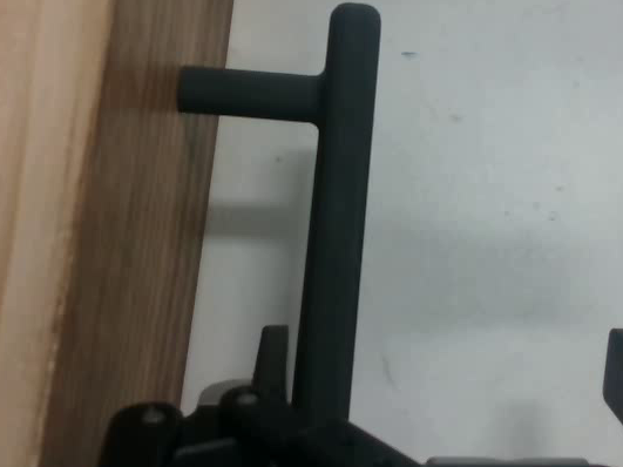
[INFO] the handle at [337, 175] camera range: 0.177 meters.
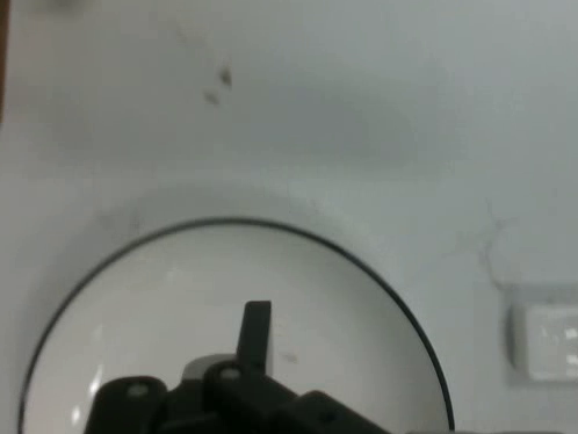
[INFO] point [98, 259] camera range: 0.338 meters.
